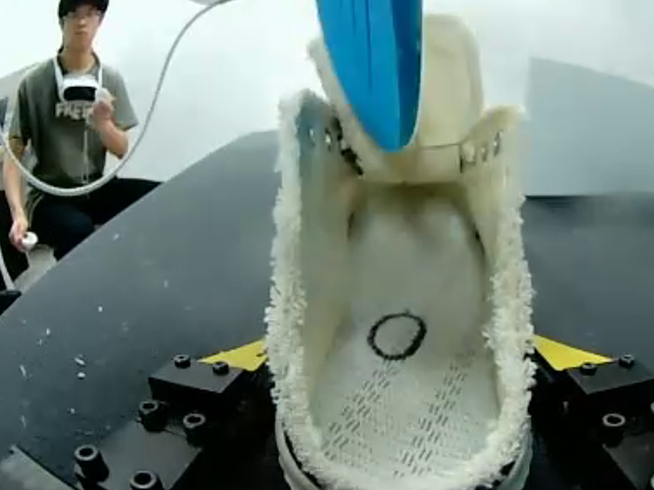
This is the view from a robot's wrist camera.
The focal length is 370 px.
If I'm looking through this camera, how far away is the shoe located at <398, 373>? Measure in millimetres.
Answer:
It's about 107 mm away.
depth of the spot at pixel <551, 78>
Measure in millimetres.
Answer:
Depth: 272 mm.
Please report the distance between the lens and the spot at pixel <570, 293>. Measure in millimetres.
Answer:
The camera is 175 mm from the spot at pixel <570, 293>.
